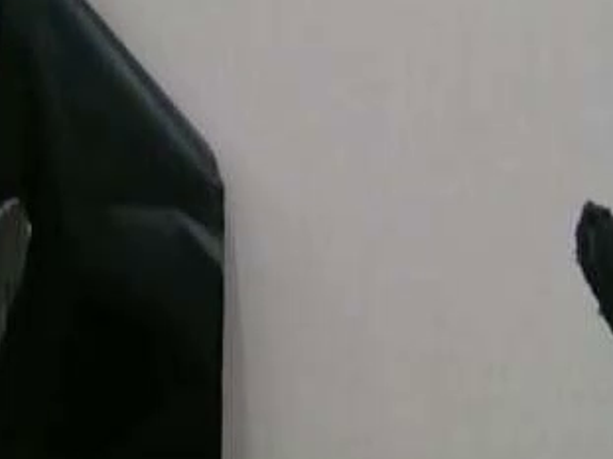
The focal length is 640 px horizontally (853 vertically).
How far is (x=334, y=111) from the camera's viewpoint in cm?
33.5

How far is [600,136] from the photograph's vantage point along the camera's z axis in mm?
327

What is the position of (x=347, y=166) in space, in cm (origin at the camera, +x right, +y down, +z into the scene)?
(2.0, -2.5, 33.8)

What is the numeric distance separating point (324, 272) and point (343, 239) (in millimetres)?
17

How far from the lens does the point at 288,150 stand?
0.341m

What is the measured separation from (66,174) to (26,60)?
5.0 centimetres

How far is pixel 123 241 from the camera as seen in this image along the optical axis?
1.104 feet

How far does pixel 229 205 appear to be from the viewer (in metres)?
0.353

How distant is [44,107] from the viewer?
328mm

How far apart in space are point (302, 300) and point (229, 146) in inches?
2.93

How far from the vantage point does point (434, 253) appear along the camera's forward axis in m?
0.341

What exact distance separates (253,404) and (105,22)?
182 mm

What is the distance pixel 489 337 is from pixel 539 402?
0.035 meters

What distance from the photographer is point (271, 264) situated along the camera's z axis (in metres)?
0.352

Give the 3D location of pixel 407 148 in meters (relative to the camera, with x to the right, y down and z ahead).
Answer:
(0.050, -0.031, 0.335)

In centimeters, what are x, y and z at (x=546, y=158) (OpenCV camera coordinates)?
(11.7, -2.6, 33.0)

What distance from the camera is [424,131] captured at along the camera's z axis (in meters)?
0.333

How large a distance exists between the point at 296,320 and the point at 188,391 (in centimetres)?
6.6
